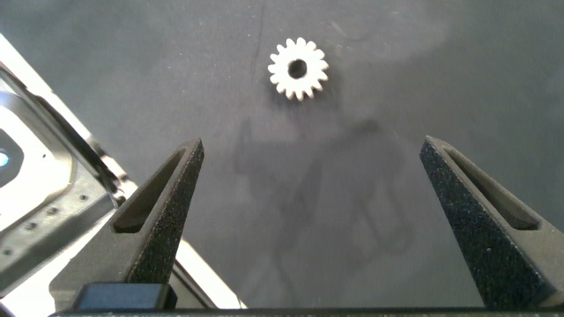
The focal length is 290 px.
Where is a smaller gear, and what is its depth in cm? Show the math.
Pixel: (298, 66)
Endpoints: (277, 84), (322, 52)
Size in pixels = √((322 - 277)² + (84 - 52)²) = 55 px
Actual size ≈ 3.9 cm
Distance from the camera = focal length · actual size / size in pixels = 290 · 3.9 / 55 = 20.6 cm
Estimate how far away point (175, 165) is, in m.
0.104
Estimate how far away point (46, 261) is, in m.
0.331
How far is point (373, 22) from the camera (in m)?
0.216
